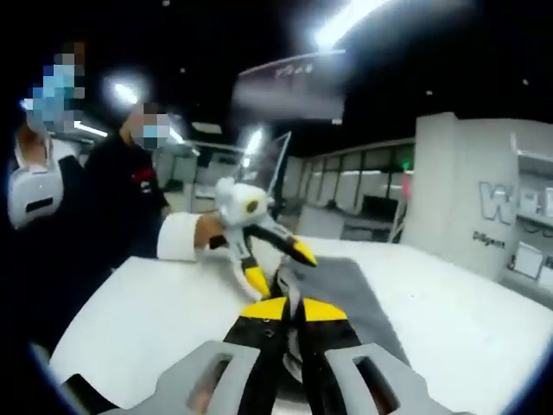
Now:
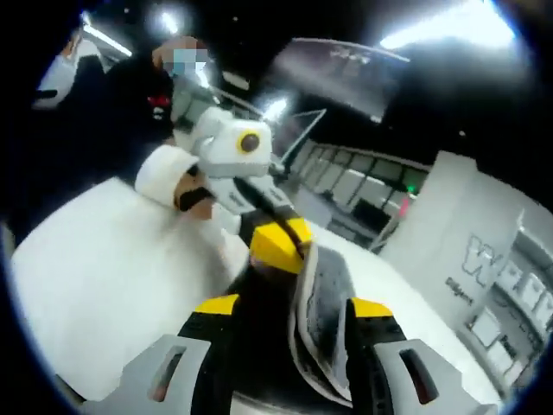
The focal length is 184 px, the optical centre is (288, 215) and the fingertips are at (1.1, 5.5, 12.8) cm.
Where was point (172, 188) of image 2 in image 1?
[190, 246]
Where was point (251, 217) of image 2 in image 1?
[251, 259]
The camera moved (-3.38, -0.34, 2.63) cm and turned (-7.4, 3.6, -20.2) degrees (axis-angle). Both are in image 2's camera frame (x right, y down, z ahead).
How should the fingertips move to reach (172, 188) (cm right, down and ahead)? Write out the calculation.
In image 1: (190, 246)
Lens distortion: too large to triangulate
Depth by eye ≈ 23.2 cm
Right of the camera ≈ -17.3 cm
Down from the camera ≈ -3.9 cm
Offset = (right, down, depth) − fingertips = (-17.3, -3.9, 23.2) − (1.1, 5.5, 12.8) = (-18.4, -9.4, 10.4) cm
Would the fingertips close on that exact spot? no
